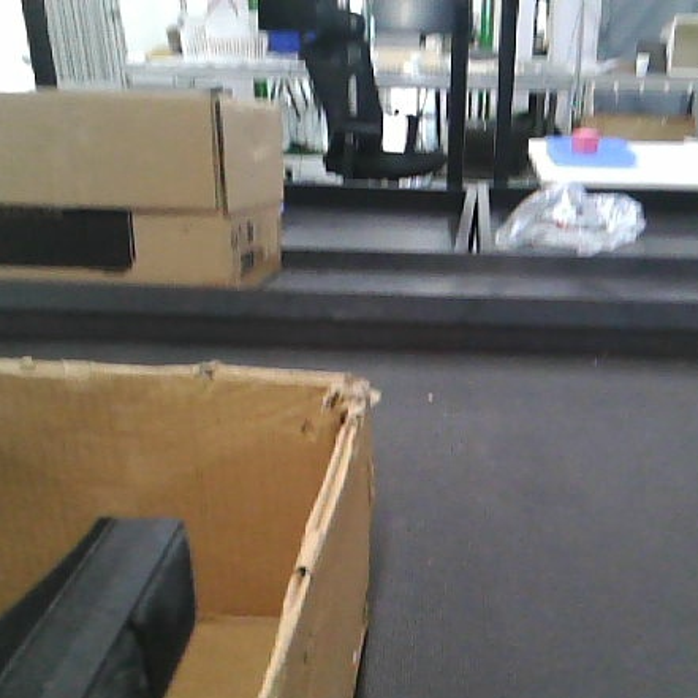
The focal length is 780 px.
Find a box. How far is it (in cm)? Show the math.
Position in the image: (187, 151)
Opposite edges: (108, 208), (111, 92)
Size in pixels = sqrt((111 - 108)^2 + (208 - 92)^2) = 116 px
Actual size: about 12.5 cm
Depth = focal length * actual size / size in pixels = 780 * 12.5 / 116 = 84.1 cm
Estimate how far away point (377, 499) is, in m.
0.672
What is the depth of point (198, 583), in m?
0.512
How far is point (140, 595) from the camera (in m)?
0.090
